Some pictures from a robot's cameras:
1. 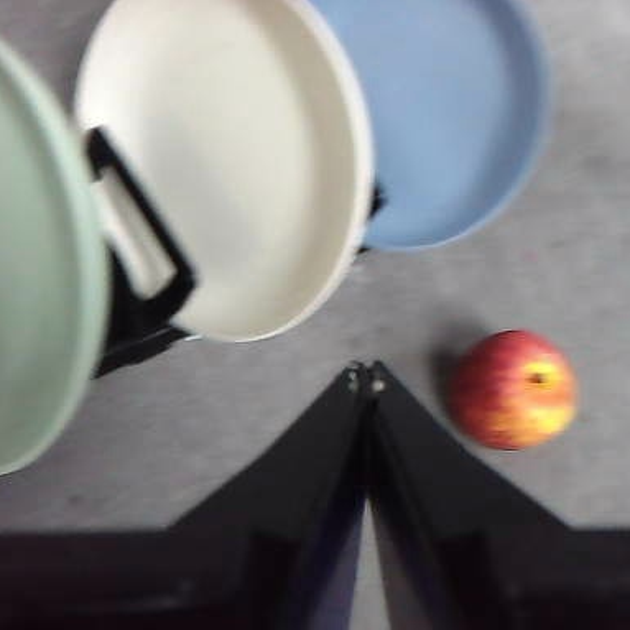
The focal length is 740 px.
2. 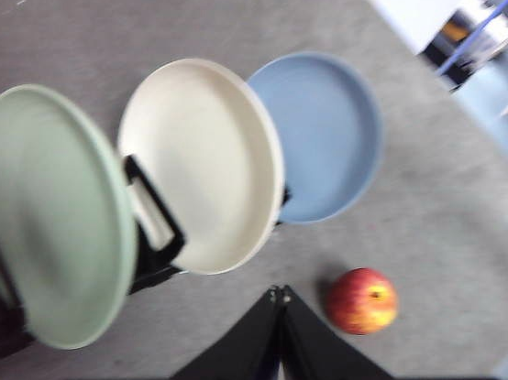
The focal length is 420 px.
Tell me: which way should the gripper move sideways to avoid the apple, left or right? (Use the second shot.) left
